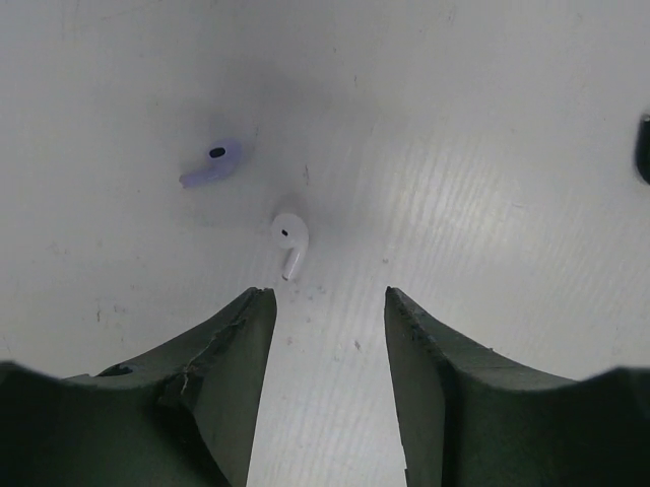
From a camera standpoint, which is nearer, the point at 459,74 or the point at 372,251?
the point at 459,74

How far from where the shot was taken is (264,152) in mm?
175

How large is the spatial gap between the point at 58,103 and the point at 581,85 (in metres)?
0.223

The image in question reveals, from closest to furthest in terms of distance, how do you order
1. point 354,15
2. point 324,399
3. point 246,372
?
point 246,372
point 354,15
point 324,399

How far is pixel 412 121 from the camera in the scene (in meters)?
0.171

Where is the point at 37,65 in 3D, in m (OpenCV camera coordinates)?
(-0.121, -0.076, 0.165)

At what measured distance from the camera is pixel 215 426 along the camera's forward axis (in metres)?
0.082

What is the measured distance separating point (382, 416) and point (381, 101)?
16.4 cm

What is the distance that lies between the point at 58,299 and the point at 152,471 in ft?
0.576

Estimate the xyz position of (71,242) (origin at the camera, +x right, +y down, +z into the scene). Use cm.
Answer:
(-12.2, -0.2, 18.9)

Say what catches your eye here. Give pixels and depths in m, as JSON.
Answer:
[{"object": "pale desk", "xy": [488, 203], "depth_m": 0.182}, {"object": "small white stemmed plastic earbud", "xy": [289, 235], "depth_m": 0.185}]

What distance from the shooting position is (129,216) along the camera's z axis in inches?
7.28

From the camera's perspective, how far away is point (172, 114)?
170 mm

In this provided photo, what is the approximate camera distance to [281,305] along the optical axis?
7.82 inches

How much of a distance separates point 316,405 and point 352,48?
178 mm

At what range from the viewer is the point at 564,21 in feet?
0.519

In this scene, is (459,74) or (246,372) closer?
(246,372)

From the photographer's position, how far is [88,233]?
0.616ft
